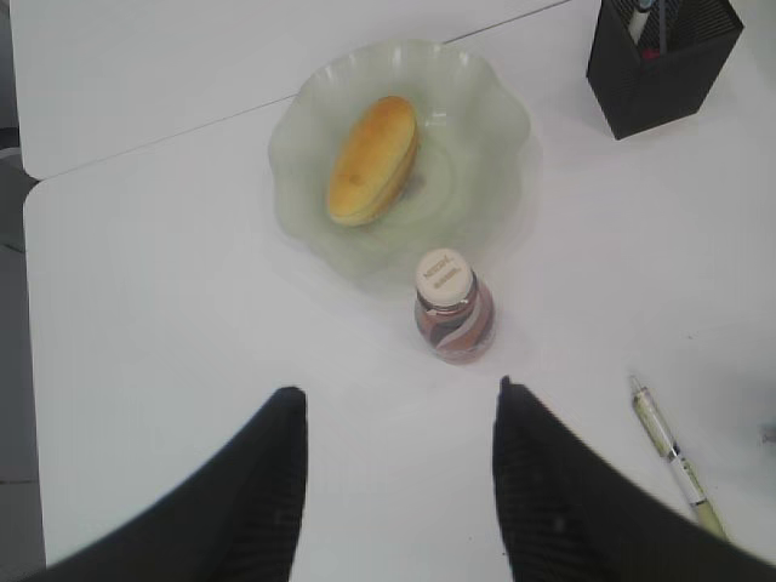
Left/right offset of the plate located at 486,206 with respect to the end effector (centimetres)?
7.6 centimetres to the right, roughly.
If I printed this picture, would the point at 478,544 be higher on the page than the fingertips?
No.
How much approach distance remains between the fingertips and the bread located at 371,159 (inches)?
15.0 inches ahead.
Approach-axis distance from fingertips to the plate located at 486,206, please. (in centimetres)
37.8 centimetres forward.
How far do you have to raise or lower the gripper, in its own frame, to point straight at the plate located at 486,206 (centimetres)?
The gripper should go 5.4 centimetres down.
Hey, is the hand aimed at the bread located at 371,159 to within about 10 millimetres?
No
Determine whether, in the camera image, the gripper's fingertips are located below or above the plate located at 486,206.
The gripper's fingertips appear below the plate located at 486,206 in the camera image.
